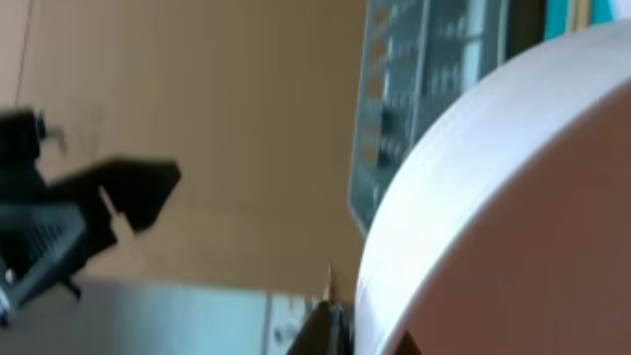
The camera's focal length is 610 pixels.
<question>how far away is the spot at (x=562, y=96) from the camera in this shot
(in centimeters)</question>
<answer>Depth: 6.9cm.</answer>
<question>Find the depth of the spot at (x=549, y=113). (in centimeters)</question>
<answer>Approximately 6.8cm.</answer>
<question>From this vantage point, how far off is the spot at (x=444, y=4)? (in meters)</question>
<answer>About 0.490m.</answer>
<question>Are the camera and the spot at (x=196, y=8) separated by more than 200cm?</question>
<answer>no</answer>
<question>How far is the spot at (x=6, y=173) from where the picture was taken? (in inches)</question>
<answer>The spot at (x=6, y=173) sits about 17.6in away.</answer>
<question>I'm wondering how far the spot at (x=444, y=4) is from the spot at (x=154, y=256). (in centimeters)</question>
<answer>Around 75.6cm, point to point.</answer>
